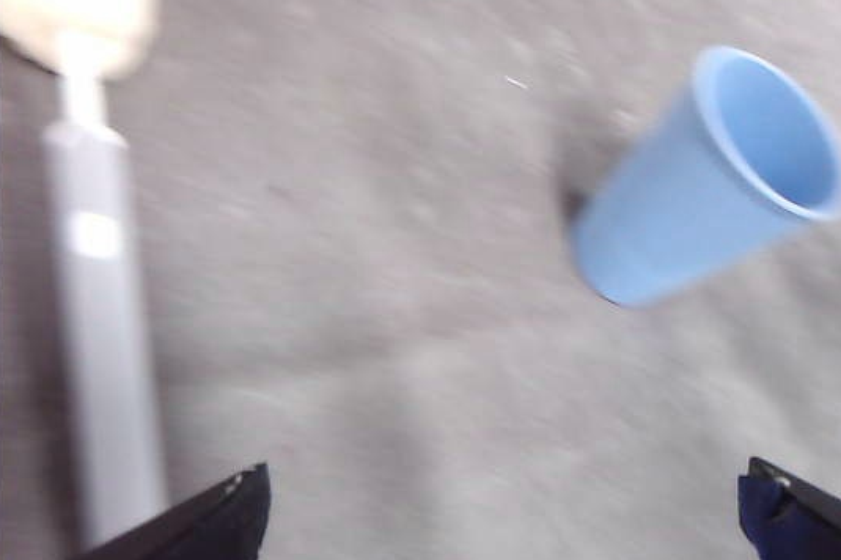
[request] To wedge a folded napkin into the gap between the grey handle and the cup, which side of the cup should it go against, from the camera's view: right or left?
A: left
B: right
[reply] A
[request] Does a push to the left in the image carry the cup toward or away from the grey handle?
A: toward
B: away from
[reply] A
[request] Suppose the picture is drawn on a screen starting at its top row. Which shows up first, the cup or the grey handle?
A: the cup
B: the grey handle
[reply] A
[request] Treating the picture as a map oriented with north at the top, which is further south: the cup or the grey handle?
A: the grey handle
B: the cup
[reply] A
